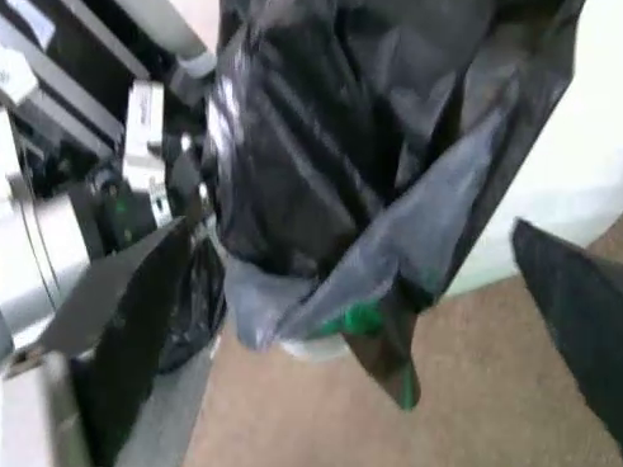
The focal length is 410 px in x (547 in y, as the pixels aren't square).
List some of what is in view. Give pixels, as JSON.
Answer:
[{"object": "bag", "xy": [348, 112]}, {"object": "bin", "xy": [595, 138]}]

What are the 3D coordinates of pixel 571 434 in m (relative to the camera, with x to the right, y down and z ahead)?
(0.287, 0.167, 0.458)

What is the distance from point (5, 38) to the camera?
944mm

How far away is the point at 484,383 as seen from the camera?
533 millimetres

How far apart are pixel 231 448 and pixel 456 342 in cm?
42.4

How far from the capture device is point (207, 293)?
89.3 centimetres

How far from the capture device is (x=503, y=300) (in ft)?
1.845

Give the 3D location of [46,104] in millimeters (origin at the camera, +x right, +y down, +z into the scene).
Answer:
(-670, -244, 1020)

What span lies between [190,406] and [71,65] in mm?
725

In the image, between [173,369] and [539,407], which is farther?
[173,369]

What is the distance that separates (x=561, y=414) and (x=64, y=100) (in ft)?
3.810

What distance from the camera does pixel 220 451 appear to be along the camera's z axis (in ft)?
2.496

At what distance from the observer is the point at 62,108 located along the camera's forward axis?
41.15 inches

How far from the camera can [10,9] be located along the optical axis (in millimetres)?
941

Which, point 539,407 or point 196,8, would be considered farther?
point 196,8

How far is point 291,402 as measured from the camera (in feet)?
2.306

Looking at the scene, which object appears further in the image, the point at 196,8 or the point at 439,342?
the point at 196,8
